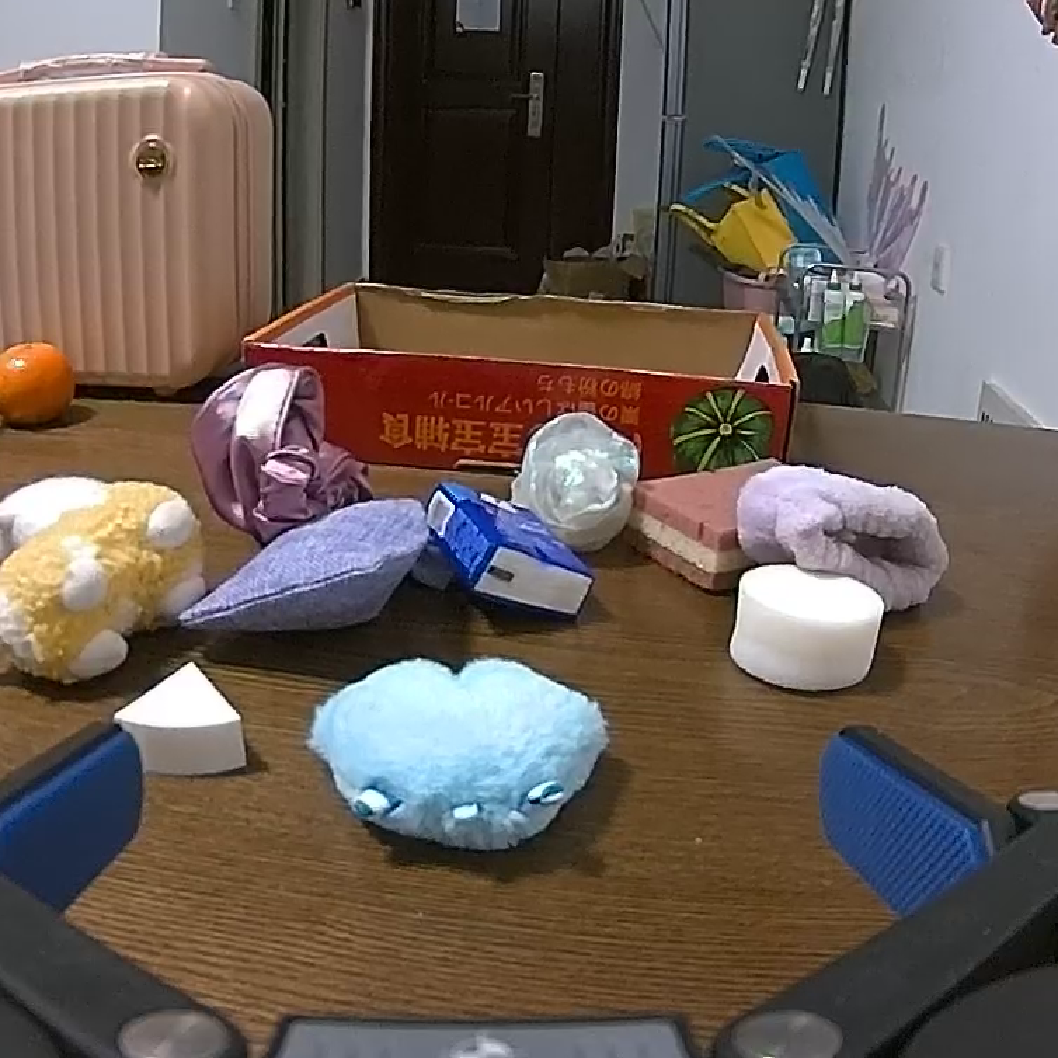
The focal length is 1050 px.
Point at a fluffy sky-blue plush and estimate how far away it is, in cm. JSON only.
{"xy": [459, 747], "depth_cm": 29.7}
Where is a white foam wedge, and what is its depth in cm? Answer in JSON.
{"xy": [185, 719], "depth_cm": 33.0}
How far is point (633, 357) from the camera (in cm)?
80.4
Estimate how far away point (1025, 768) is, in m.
0.343
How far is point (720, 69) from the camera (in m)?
2.956
